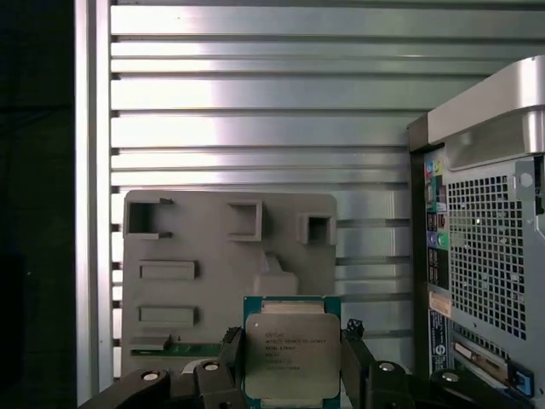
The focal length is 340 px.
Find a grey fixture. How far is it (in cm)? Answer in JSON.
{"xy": [214, 255], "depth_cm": 34.7}
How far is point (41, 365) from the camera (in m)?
1.15
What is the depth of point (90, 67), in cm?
35.2
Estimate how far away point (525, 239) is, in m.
0.21
